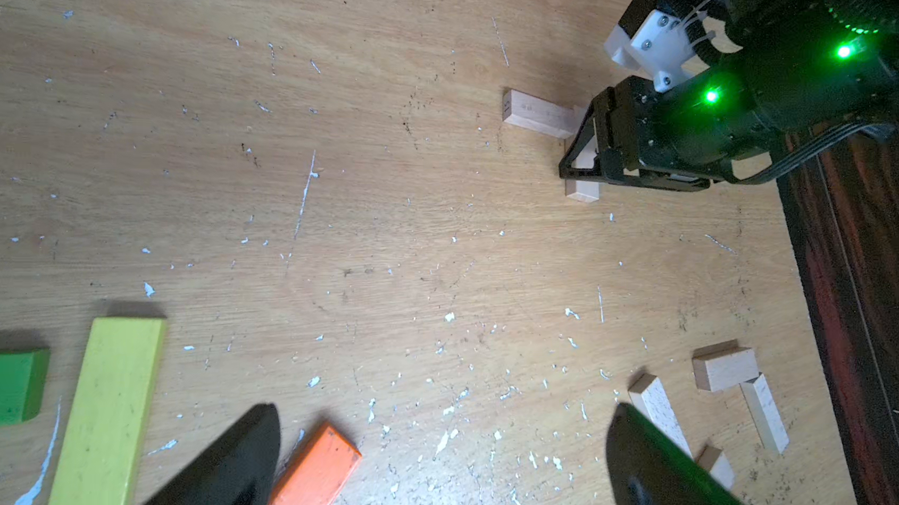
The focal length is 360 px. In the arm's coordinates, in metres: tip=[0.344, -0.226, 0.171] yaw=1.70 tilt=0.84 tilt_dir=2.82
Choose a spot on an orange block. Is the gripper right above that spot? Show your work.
Orange block: pixel (318, 473)
Going straight down, the gripper lands at: (328, 364)
Gap right in the image: about -0.003 m
Gap up in the image: about -0.055 m
Image right, in the arm's axes = (cos(yaw), sin(yaw)) = (cos(1.70), sin(1.70)) = (-0.129, 0.992)
Image up, in the arm's axes = (-sin(yaw), cos(yaw)) = (-0.992, -0.129)
Move = gap right * image right + gap up * image up = -0.003 * (-0.129, 0.992) + (-0.055) * (-0.992, -0.129) = (0.055, 0.004) m
Target = tip + move = (0.344, -0.226) + (0.055, 0.004) = (0.399, -0.222) m
Length of the move = sqrt(0.055^2 + 0.004^2) = 0.055 m
Lined up (within 0.02 m)? 0.055 >= 0.02, so no
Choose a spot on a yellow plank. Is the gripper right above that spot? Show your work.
Yellow plank: pixel (94, 478)
Going straight down, the gripper lands at: (328, 364)
Gap right in the image: about -0.107 m
Gap up in the image: about -0.042 m
Image right, in the arm's axes = (cos(yaw), sin(yaw)) = (cos(1.70), sin(1.70)) = (-0.129, 0.992)
Image up, in the arm's axes = (-sin(yaw), cos(yaw)) = (-0.992, -0.129)
Move = gap right * image right + gap up * image up = -0.107 * (-0.129, 0.992) + (-0.042) * (-0.992, -0.129) = (0.055, -0.101) m
Target = tip + move = (0.344, -0.226) + (0.055, -0.101) = (0.399, -0.327) m
Length of the move = sqrt(0.055^2 + (-0.101)^2) = 0.115 m
Lined up (within 0.02 m)? 0.115 >= 0.02, so no
